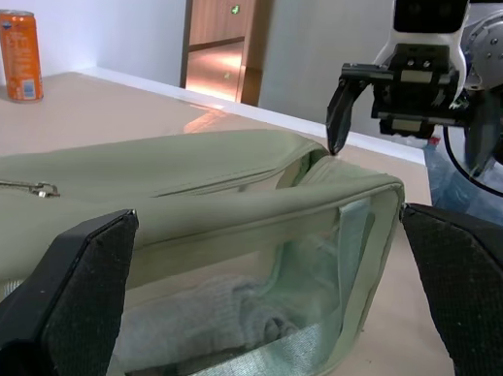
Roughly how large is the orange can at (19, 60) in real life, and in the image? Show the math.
Real size ≈ 14.3 cm
Endpoints: (15, 11), (24, 101)
Size in the image = sqrt((24 - 15)^2 + (101 - 11)^2) = 90 px
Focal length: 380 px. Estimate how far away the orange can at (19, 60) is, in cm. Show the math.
Distance = focal length * real size / size in the image = 380 * 14.3 / 90 = 60.4 cm
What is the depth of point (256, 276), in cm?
29.9
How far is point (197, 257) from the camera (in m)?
0.156
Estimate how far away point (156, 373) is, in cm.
23.4
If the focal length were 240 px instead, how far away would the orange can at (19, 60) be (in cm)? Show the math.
Distance = focal length * real size / size in the image = 240 * 14.3 / 90 = 38.1 cm
